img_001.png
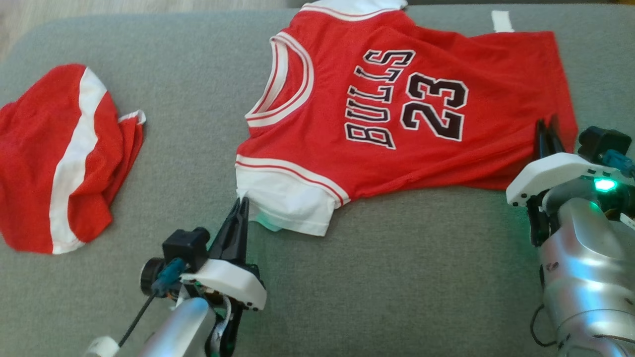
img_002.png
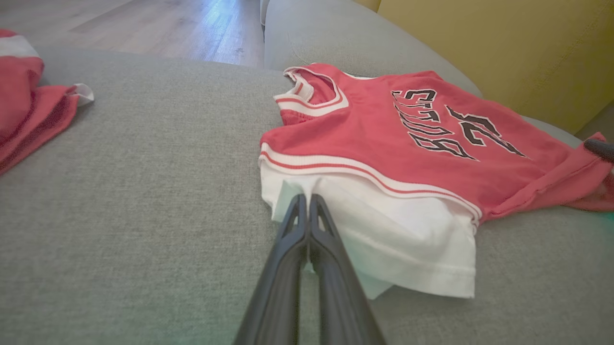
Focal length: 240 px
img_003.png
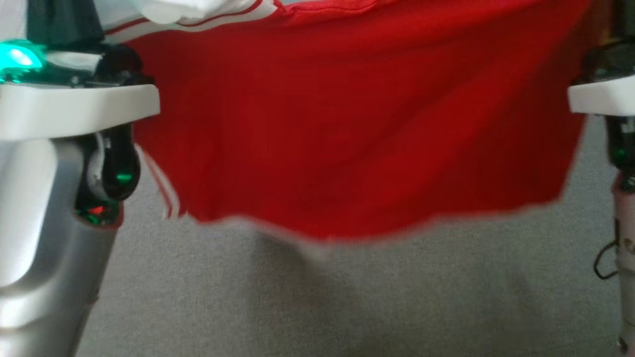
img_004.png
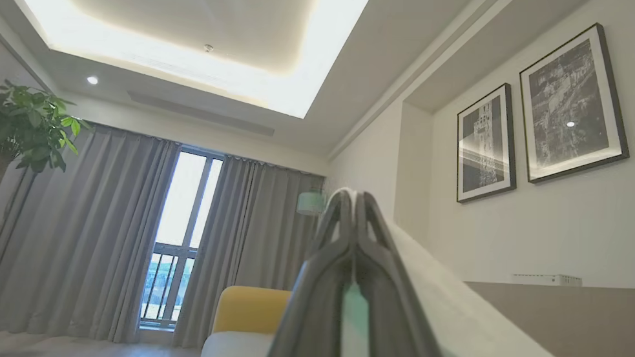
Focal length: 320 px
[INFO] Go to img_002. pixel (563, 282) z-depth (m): 0.155
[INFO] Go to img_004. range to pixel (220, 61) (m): 2.879
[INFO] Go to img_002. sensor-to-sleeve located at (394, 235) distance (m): 0.114
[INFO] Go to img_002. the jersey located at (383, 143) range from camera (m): 0.198
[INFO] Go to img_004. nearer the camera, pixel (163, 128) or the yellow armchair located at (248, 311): yellow armchair located at (248, 311)
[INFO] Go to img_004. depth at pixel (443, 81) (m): 1.999
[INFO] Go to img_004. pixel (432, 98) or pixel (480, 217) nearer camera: pixel (480, 217)
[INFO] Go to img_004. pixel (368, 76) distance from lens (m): 2.437
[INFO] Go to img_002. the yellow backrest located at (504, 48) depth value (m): 0.618
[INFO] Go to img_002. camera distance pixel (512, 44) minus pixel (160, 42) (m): -0.598
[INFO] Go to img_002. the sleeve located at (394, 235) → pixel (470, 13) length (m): 0.973
